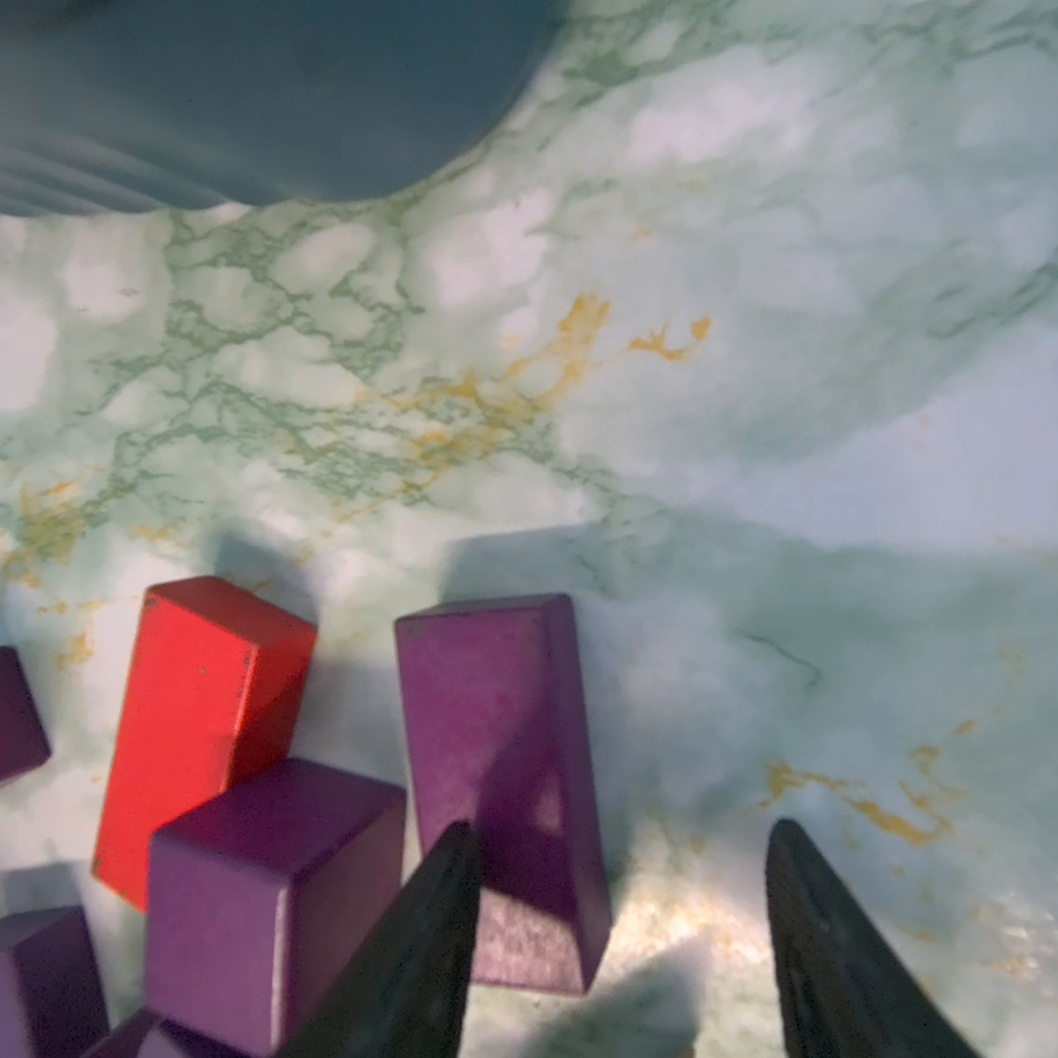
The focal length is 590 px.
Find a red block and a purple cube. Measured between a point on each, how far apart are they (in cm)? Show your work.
Red block: at (218, 670), depth ≈ 11.0 cm
Purple cube: at (277, 868), depth ≈ 9.1 cm
Difference across the image ≈ 3.2 cm
Depth difference = 11.0 - 9.1 = 1.9 cm
Straight-line distance = sqrt(difference across the image^2 + depth difference^2) = sqrt(3.2^2 + 1.9^2) = 3.7 cm
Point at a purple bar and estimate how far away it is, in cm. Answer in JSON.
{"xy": [18, 979], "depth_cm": 13.0}
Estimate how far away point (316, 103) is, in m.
0.078
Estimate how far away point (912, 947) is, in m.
0.095
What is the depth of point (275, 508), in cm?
12.3
